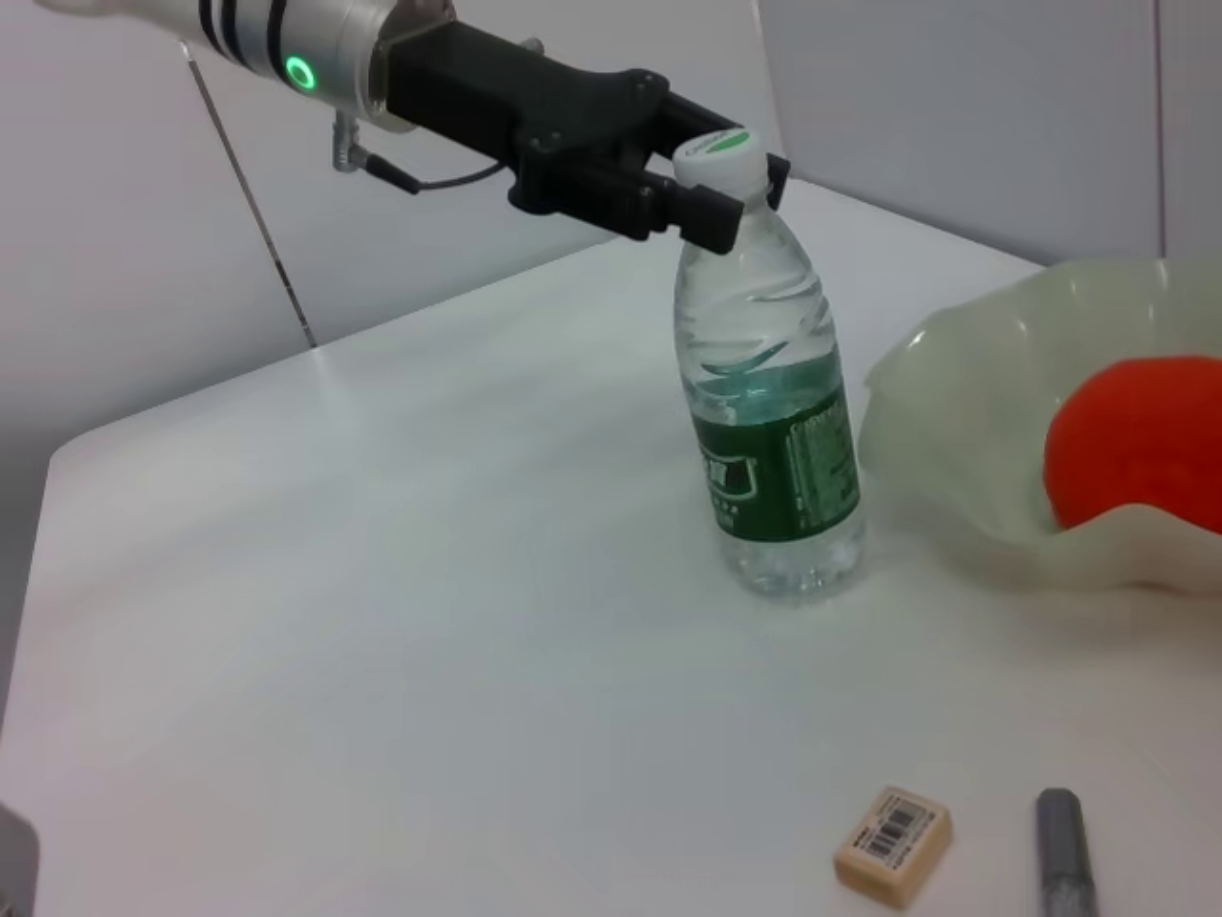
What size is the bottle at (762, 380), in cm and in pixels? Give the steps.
True size ≈ 18.5 cm
Edges: (721, 133), (798, 597)
Size in pixels = √((798 - 721)² + (597 - 133)²) = 470 px
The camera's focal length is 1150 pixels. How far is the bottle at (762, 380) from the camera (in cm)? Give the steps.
Depth = focal length · true size / size in pixels = 1150 · 18.5 / 470 = 45.3 cm
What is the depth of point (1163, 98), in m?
0.55
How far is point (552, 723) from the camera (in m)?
0.44
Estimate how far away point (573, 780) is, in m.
0.41
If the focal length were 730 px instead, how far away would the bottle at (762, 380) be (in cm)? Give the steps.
Depth = focal length · true size / size in pixels = 730 · 18.5 / 470 = 28.7 cm
